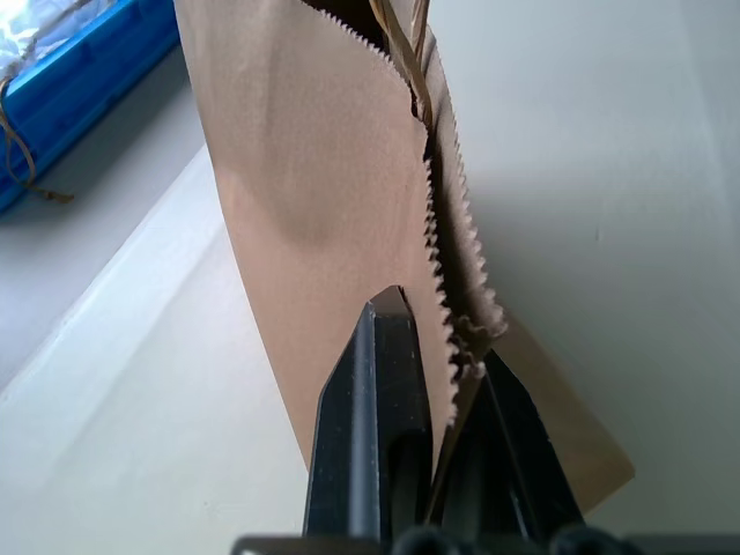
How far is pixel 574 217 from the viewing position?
24.4cm

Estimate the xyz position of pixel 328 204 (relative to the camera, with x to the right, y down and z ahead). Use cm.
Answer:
(-1.0, -1.9, 11.0)

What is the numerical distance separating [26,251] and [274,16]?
251mm

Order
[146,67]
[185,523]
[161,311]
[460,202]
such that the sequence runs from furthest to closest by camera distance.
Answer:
[146,67] > [161,311] > [185,523] > [460,202]

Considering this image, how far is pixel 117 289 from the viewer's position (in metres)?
0.25

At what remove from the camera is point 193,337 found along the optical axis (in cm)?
22.4

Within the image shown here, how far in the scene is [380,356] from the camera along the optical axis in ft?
0.22

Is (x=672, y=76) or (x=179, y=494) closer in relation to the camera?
(x=179, y=494)

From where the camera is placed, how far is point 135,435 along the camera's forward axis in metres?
0.20

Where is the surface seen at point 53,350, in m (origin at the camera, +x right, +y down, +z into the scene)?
(-0.159, 0.036, 0.226)

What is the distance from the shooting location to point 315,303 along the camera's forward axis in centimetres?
12.9

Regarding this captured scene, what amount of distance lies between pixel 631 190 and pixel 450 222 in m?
0.23

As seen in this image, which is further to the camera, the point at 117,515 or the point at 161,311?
the point at 161,311

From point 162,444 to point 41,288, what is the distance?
0.13 metres

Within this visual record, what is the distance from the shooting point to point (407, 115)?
7.6cm

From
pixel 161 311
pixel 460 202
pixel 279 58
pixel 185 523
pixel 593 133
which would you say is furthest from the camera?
pixel 593 133

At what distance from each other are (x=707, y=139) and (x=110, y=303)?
356mm

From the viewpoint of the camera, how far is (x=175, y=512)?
0.18 m

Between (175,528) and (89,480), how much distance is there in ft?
0.15

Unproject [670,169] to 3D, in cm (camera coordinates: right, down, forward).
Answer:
(17.2, -6.4, 25.6)

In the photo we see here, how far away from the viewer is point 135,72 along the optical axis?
1.226ft

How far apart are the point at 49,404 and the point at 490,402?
223mm

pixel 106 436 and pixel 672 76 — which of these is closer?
pixel 106 436
